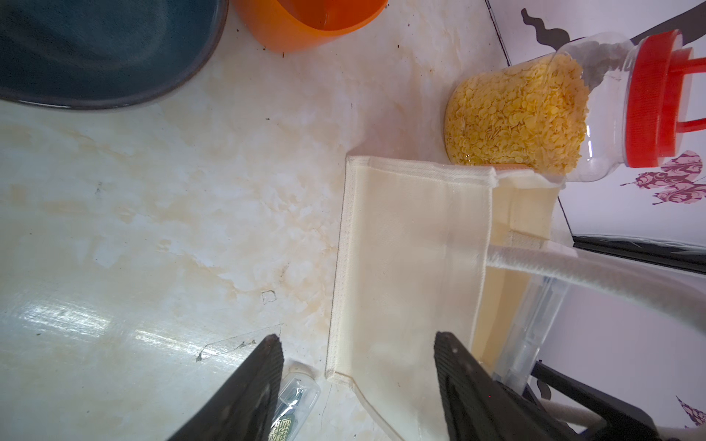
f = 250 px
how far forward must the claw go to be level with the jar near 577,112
about 19.3 cm
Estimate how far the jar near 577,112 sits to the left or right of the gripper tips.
21.7 cm to the right
